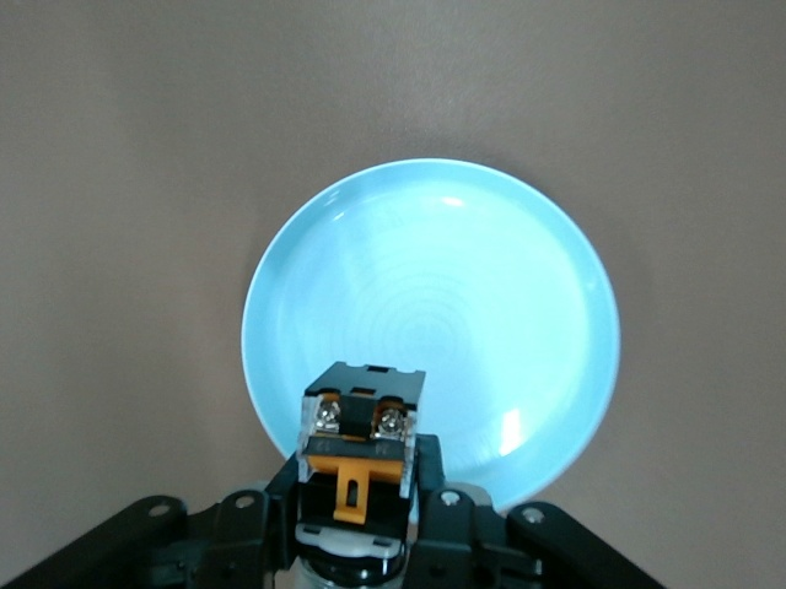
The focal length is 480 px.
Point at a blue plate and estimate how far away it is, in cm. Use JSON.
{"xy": [437, 266], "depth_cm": 24.5}
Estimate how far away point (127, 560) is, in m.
0.095
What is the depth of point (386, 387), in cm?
13.3
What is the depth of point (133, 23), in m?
0.231
